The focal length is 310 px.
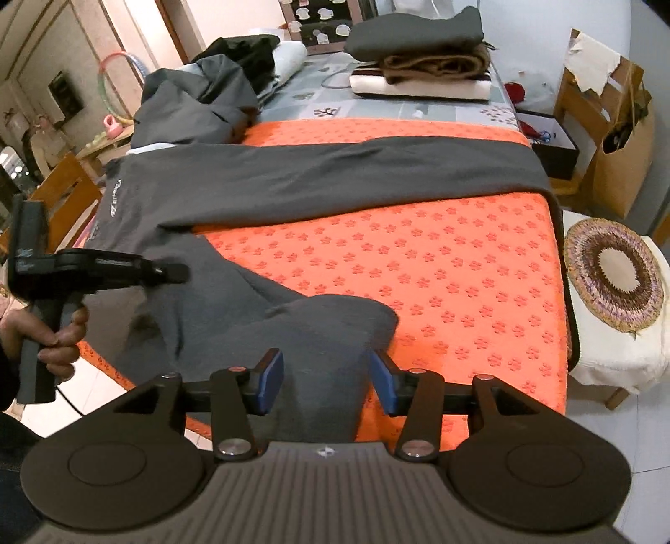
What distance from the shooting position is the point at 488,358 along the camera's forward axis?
222mm

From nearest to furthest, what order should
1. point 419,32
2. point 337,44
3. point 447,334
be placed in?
point 447,334
point 419,32
point 337,44

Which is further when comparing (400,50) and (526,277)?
(400,50)

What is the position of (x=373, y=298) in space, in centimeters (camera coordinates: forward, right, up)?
(27.8, 4.1, -1.3)

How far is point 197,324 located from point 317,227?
16.8cm

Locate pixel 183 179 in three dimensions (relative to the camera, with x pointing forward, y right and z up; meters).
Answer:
(0.445, -0.230, 0.167)

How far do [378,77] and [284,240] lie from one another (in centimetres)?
39.6

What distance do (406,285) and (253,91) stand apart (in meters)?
0.526

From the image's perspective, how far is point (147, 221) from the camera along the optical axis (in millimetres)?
407

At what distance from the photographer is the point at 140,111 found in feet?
1.740

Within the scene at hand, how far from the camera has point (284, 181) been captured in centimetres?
39.8

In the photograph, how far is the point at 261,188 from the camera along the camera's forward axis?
0.401 metres

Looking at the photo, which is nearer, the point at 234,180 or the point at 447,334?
the point at 447,334

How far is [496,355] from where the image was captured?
221mm

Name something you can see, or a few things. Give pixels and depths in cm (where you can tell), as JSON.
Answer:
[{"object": "woven mat", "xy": [613, 276]}, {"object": "orange flower-print cloth", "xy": [440, 267], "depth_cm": 28.0}, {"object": "dark grey long-sleeved shirt", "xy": [259, 184], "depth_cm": 40.9}]

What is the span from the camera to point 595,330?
498 mm

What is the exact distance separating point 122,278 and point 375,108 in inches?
19.78

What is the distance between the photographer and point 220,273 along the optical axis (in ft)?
1.003
